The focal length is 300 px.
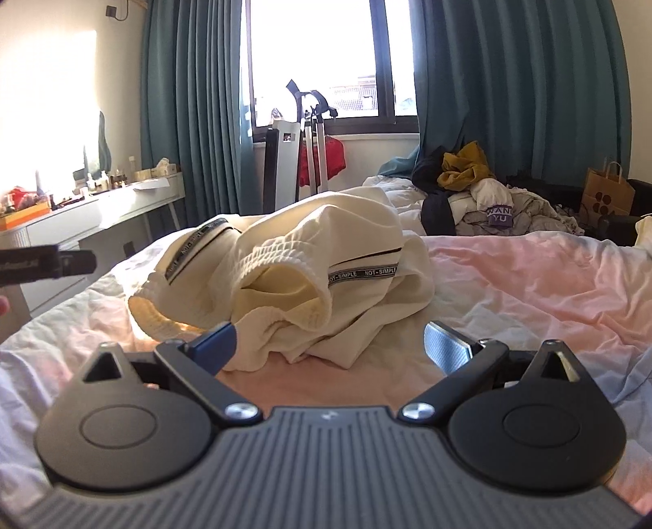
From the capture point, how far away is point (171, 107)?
5.337 feet

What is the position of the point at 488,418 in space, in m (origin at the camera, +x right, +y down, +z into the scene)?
(0.032, 0.034, 0.049)

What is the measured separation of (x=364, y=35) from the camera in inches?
56.79

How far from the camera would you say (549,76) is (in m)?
1.081

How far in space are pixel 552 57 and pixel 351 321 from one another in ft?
5.768

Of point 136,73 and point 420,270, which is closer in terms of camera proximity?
point 420,270

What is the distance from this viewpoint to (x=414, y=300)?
1.243ft

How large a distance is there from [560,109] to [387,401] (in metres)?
1.716

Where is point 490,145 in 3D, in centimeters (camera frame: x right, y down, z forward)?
(79.8, -54.5, 130.6)

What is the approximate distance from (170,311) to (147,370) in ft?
1.015

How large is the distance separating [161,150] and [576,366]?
7.128ft

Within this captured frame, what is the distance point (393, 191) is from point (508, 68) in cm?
96.5

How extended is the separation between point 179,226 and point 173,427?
1984 mm

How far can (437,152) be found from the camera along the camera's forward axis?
1.281 metres

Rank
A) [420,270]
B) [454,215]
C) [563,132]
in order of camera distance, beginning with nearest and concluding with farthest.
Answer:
[420,270], [454,215], [563,132]

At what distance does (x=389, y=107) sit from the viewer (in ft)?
5.103

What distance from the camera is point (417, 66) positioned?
1187 mm

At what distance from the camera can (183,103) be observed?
160.4 centimetres

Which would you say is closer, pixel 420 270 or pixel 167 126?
pixel 420 270

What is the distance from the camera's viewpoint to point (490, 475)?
3.5 centimetres

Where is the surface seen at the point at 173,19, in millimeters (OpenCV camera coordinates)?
(-1098, -1622, 1404)

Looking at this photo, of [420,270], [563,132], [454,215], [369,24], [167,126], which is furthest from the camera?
[167,126]
